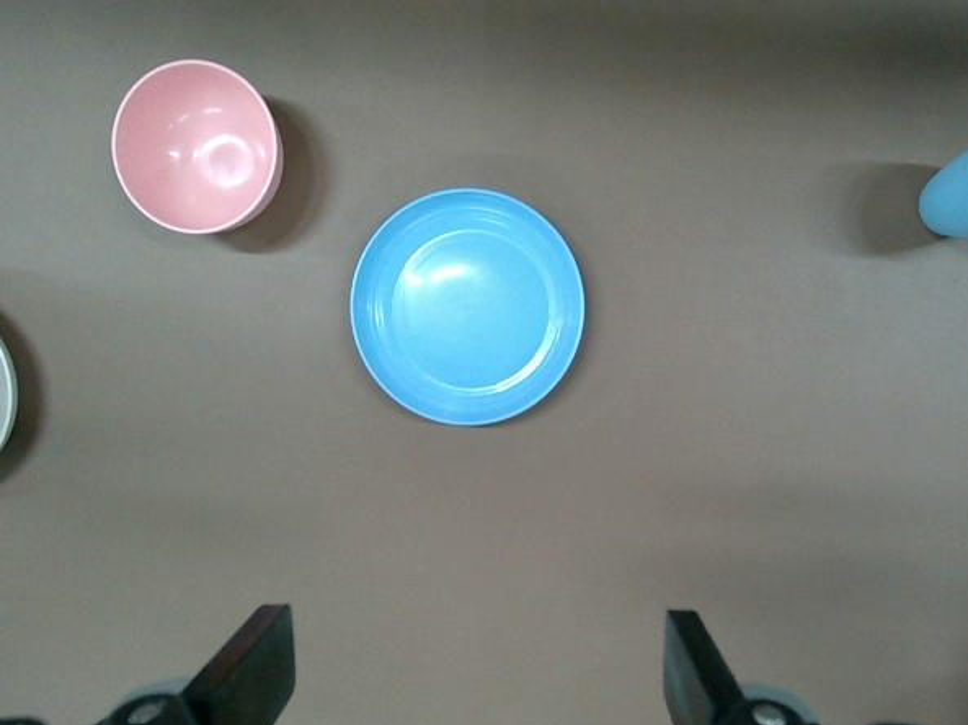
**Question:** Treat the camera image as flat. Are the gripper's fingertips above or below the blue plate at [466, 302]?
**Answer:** below

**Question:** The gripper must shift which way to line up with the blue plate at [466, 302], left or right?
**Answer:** left

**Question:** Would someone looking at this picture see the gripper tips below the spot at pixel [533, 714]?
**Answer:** no

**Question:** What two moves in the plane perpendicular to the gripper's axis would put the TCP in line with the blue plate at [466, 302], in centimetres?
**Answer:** left: 3.8 / up: 9.4

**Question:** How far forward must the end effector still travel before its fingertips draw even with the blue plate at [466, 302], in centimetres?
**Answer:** 40.1

